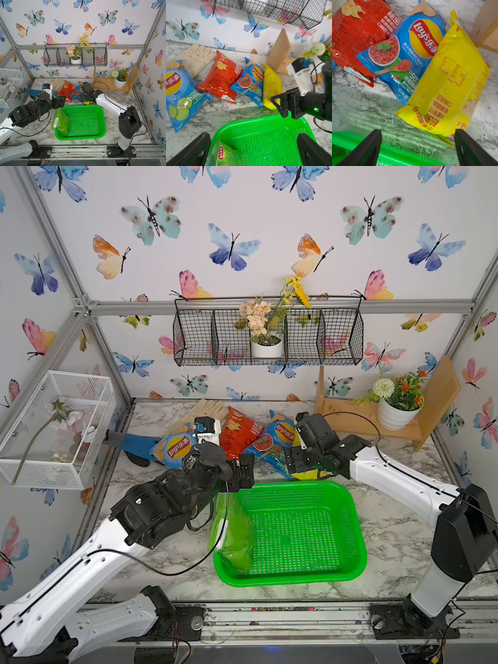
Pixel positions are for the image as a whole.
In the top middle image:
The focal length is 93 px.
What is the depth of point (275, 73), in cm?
47.1
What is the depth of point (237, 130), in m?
0.332
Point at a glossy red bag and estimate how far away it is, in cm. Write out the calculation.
Pixel: (222, 77)
Edges: (215, 96), (234, 62)
Size in pixels = sqrt((234 - 215)^2 + (96 - 62)^2) = 39 px
Real size: about 17.5 cm
Depth = focal length * real size / size in pixels = 93 * 17.5 / 39 = 41.7 cm
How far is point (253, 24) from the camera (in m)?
0.520
